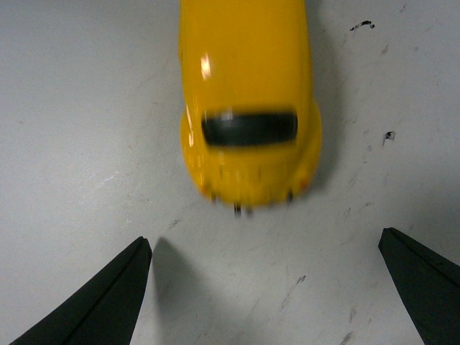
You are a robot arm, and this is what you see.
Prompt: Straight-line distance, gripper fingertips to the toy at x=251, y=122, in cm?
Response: Close to 4.3 cm.

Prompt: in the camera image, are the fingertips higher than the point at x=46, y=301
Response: Yes.

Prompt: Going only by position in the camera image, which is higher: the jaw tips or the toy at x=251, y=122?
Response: The toy at x=251, y=122 is higher in the camera image.

